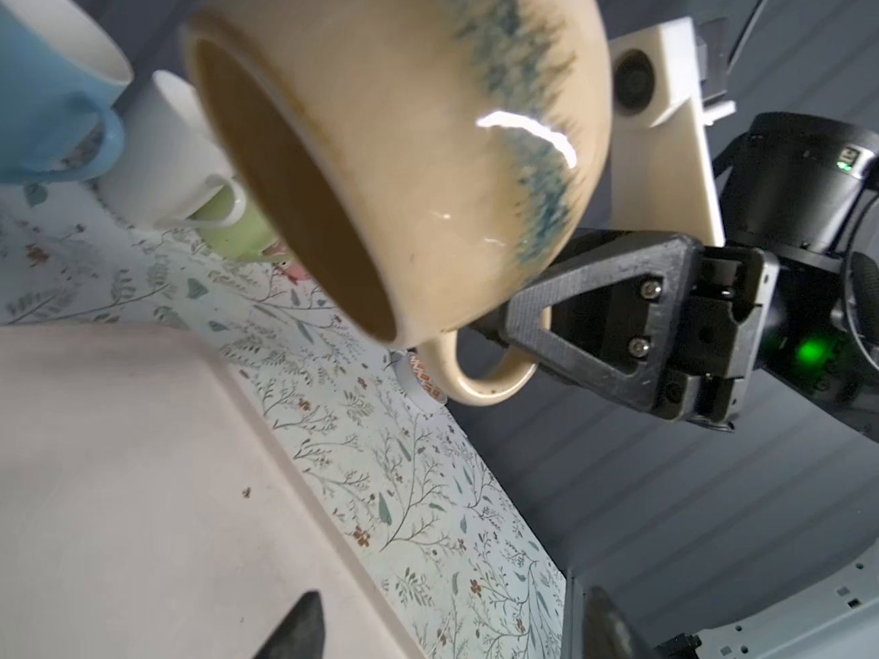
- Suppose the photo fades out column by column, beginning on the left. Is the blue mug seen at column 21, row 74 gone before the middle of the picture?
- Yes
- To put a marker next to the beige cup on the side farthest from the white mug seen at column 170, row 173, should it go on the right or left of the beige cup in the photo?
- Right
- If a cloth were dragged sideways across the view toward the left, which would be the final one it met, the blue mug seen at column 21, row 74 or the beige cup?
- The blue mug
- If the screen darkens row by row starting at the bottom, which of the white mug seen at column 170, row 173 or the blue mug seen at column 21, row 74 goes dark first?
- The white mug
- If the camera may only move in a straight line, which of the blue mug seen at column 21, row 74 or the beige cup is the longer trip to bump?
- The blue mug
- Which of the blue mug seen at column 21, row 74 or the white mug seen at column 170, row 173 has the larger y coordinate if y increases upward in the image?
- The blue mug
